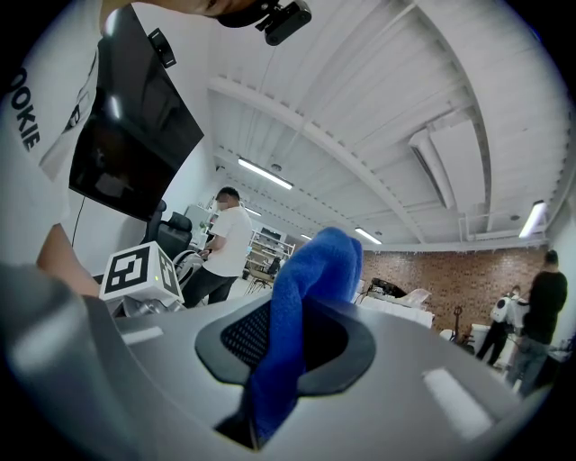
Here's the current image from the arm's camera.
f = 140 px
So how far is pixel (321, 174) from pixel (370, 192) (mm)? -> 1080 mm
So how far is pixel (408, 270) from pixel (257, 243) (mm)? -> 4822 mm
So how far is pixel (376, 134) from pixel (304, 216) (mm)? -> 3661 mm
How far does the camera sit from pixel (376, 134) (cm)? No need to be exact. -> 141 cm
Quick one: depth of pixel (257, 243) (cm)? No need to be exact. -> 458 cm
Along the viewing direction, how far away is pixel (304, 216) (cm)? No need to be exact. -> 491 cm
